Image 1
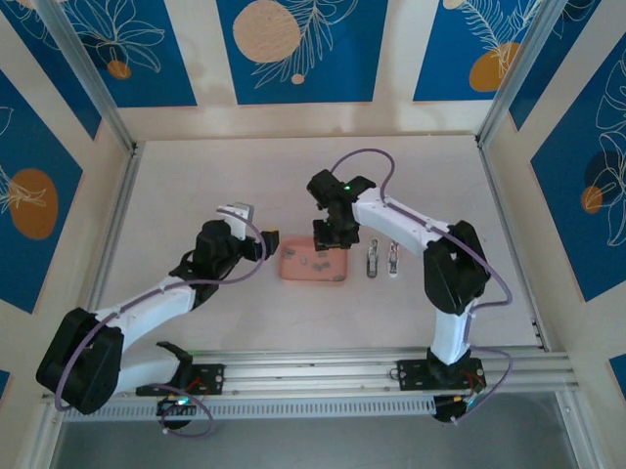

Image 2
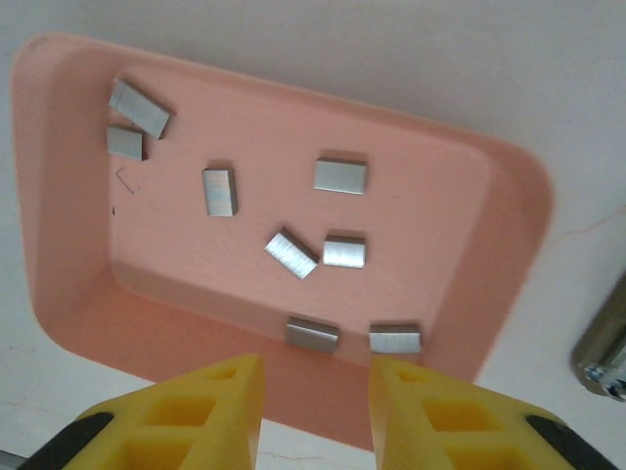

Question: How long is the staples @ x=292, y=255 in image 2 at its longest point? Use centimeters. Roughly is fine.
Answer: 2 cm.

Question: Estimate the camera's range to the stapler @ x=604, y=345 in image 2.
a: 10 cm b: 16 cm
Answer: b

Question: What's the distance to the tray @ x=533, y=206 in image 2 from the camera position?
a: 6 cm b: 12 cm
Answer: b

